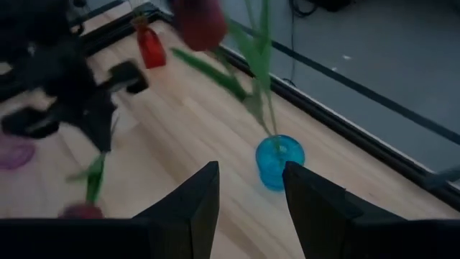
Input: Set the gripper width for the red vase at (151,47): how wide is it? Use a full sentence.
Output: To fit around the red vase at (151,47), the fingers should spread 0.048 metres.
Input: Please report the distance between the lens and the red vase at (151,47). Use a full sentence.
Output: From where the picture was taken, the red vase at (151,47) is about 0.549 metres away.
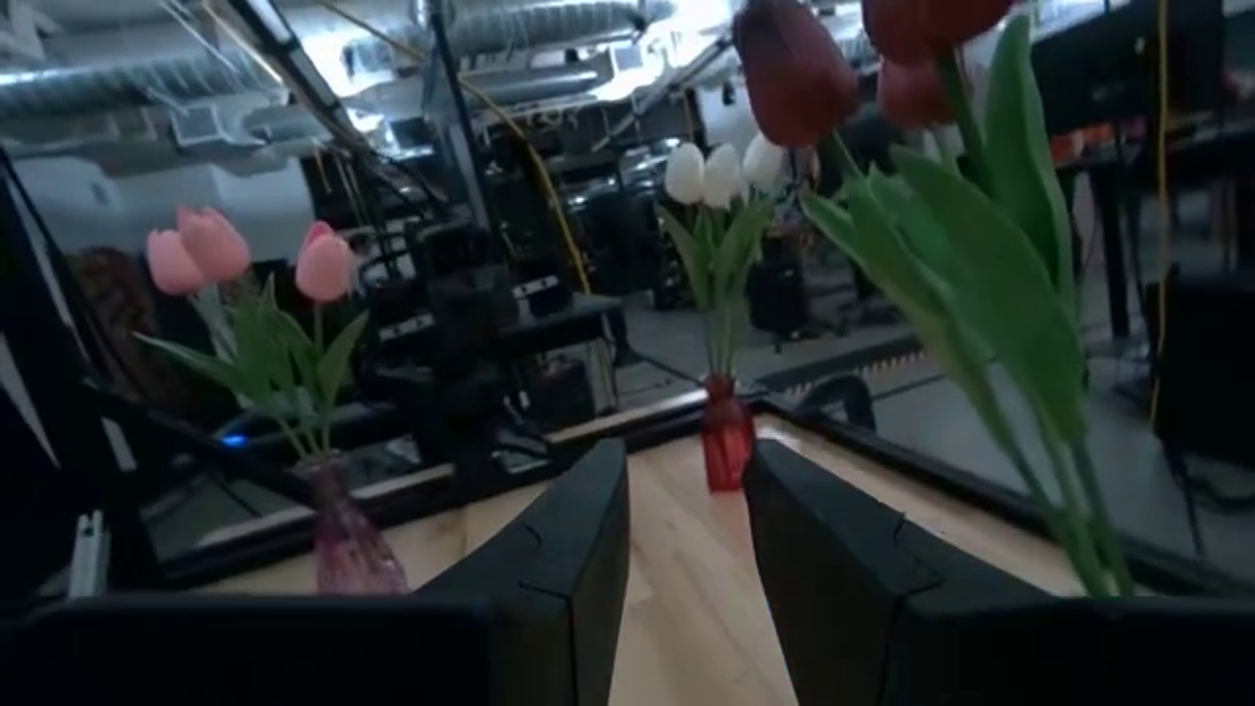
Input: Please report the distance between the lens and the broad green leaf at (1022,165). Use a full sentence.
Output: From where the picture was taken, the broad green leaf at (1022,165) is about 0.166 metres away.
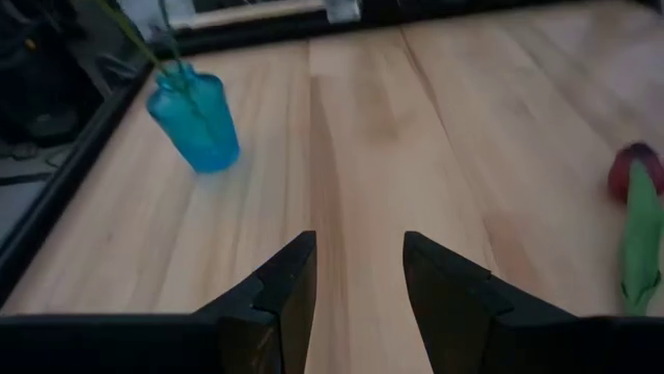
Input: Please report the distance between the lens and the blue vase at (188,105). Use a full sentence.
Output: From where the picture was taken, the blue vase at (188,105) is about 0.289 metres away.
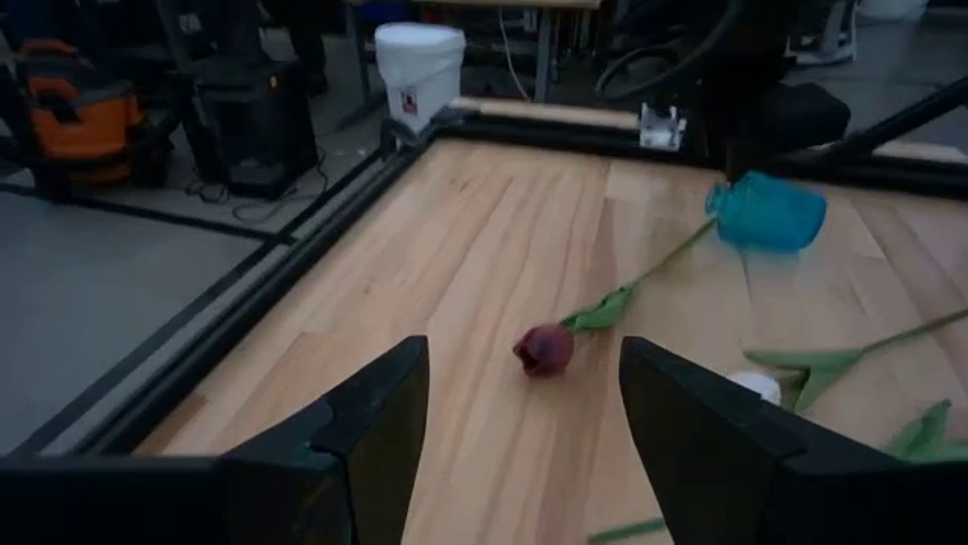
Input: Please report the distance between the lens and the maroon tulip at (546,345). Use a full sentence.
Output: From where the picture was taken, the maroon tulip at (546,345) is about 0.334 metres away.
